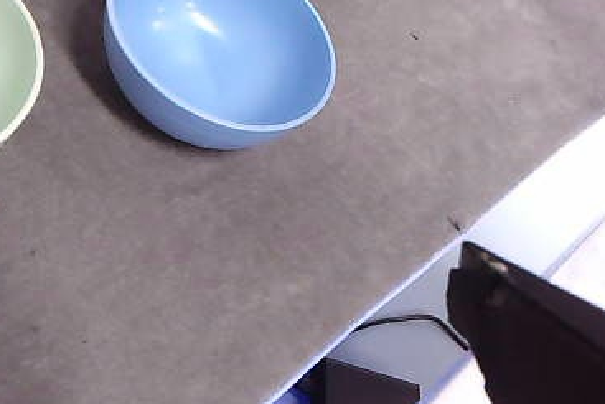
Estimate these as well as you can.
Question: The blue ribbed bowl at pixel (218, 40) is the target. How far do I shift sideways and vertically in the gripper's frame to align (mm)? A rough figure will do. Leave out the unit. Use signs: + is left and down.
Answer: -10, 47

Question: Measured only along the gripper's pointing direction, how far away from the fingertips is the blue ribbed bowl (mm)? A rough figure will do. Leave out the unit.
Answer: 348

